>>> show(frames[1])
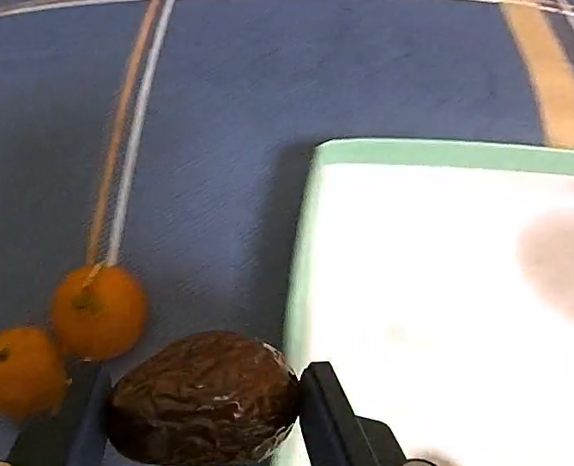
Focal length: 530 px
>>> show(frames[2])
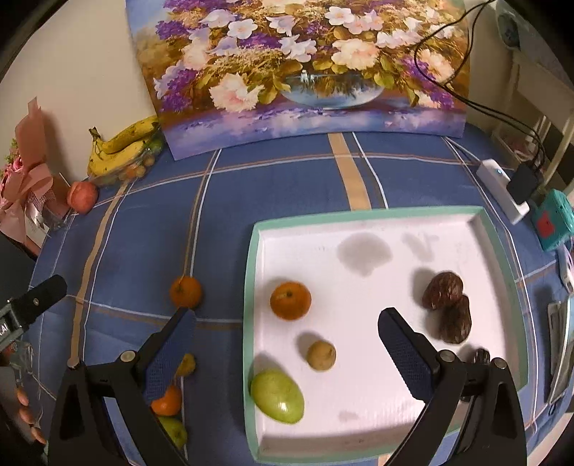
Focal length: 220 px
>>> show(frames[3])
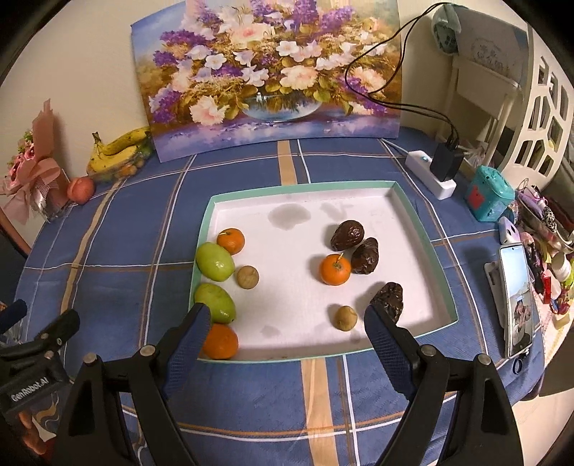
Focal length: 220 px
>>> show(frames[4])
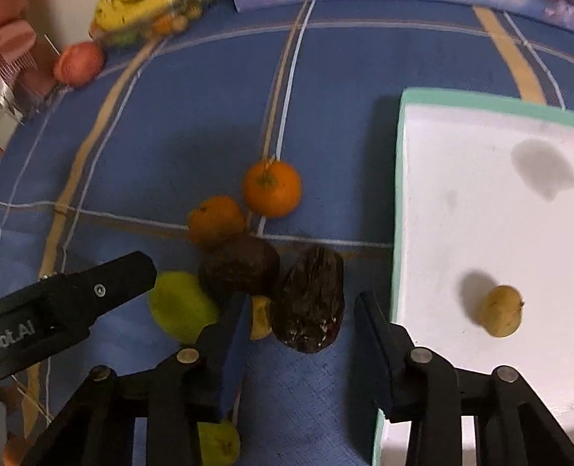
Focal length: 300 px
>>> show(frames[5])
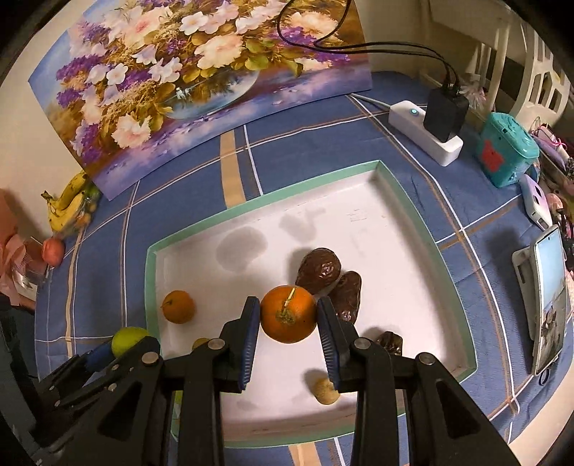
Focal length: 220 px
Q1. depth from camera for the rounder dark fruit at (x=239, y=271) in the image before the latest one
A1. About 6.0 inches

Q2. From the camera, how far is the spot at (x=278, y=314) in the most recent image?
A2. About 4.5 inches

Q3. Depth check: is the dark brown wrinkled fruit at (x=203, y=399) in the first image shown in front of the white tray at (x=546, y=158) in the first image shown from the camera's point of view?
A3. Yes

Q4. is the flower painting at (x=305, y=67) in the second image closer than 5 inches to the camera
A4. No

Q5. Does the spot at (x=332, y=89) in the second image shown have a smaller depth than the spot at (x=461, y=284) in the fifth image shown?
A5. No

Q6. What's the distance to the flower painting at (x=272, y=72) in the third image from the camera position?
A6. About 13.3 inches

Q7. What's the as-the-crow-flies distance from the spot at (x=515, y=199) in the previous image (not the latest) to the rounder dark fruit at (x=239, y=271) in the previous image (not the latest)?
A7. About 6.8 inches

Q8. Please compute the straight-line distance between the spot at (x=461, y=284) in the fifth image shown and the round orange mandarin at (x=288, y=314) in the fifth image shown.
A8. About 7.1 inches

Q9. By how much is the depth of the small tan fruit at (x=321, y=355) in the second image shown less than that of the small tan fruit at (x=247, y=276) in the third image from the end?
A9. 3.3 inches

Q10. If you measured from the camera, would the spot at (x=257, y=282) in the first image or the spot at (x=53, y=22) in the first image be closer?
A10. The spot at (x=257, y=282) in the first image

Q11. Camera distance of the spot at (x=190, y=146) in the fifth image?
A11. About 13.3 inches

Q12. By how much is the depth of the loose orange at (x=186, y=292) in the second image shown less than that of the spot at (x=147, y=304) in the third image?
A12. 1.9 inches

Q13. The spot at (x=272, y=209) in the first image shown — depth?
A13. About 8.5 inches

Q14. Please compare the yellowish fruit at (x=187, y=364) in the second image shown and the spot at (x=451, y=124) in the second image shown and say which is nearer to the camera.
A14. The yellowish fruit at (x=187, y=364) in the second image shown

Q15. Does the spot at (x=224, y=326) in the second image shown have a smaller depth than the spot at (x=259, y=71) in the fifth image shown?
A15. Yes

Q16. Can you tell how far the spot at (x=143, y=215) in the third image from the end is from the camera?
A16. About 13.4 inches

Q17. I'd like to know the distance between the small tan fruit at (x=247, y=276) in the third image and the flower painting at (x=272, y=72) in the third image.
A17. About 15.6 inches

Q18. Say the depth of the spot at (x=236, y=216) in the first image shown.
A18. About 8.4 inches

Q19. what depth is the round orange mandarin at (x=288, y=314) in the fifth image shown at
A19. About 4.5 inches

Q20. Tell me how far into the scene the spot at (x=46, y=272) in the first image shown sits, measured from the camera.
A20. About 8.2 inches

